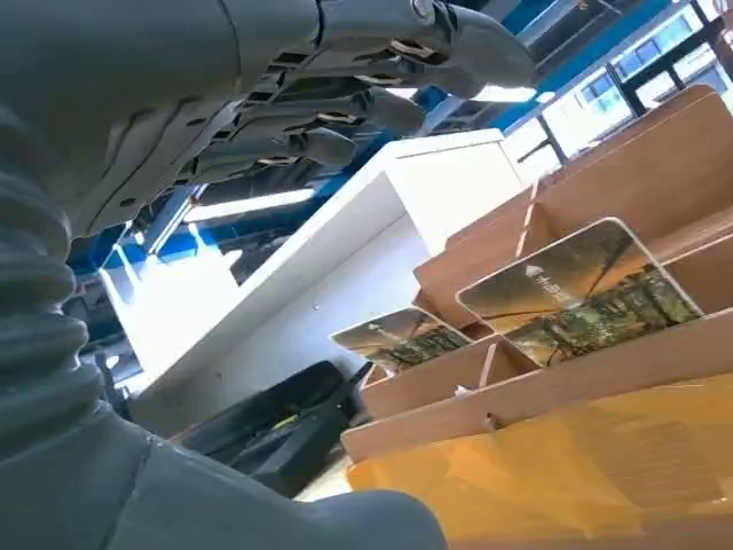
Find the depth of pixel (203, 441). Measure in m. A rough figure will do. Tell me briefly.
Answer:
Along the camera's viewing axis, pixel (203, 441) is 0.79 m out.
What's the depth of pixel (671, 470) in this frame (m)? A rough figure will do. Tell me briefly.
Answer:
Along the camera's viewing axis, pixel (671, 470) is 0.13 m out.
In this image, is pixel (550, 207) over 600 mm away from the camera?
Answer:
Nope
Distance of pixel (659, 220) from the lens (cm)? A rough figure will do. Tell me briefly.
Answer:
Pixel (659, 220) appears at a camera distance of 22 cm.
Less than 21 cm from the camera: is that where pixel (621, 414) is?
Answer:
Yep
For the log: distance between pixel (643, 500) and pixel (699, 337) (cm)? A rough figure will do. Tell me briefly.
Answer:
From pixel (643, 500) to pixel (699, 337) it is 6 cm.
